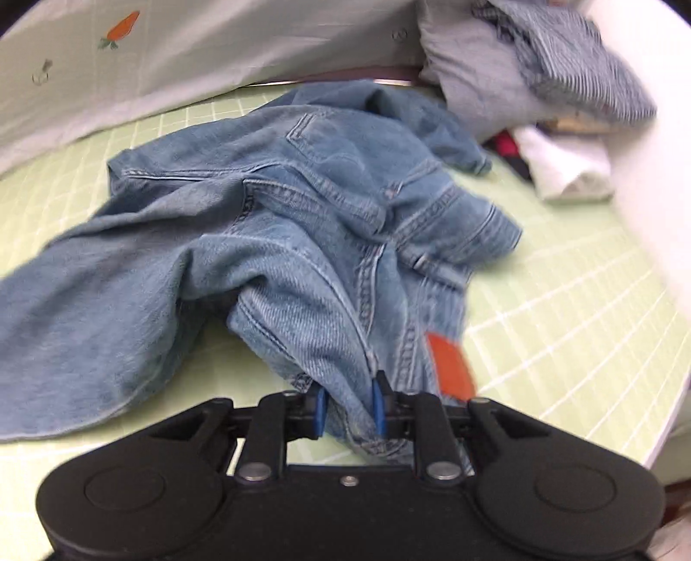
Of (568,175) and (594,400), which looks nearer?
(594,400)

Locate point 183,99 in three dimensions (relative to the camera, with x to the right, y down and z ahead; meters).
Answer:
(-0.241, -0.285, 0.345)

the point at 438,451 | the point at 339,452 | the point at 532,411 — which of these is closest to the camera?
the point at 438,451

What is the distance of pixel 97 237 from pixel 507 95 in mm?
461

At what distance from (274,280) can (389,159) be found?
19.0 cm

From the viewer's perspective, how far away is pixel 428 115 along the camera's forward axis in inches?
13.62

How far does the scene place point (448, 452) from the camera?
6.2cm

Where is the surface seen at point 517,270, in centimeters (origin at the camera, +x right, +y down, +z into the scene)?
(16.5, -2.9, 29.1)

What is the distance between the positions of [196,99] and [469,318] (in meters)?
0.451

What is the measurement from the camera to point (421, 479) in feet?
0.176

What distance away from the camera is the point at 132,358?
0.153 m

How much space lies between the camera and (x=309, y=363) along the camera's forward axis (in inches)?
4.93

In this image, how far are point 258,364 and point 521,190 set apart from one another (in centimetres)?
38.8

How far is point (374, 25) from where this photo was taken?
1.147ft

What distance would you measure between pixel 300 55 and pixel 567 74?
35.9 centimetres

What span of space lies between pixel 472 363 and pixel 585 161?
35.3 centimetres

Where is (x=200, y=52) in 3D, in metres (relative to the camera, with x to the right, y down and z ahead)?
(-0.205, -0.332, 0.299)

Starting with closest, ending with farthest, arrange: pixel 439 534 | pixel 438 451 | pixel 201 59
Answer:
1. pixel 439 534
2. pixel 438 451
3. pixel 201 59

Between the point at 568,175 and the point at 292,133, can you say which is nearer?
the point at 292,133

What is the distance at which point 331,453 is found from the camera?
0.569ft

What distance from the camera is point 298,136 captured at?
0.882ft

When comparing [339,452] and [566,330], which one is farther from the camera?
[566,330]

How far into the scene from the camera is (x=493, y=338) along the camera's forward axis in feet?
0.804
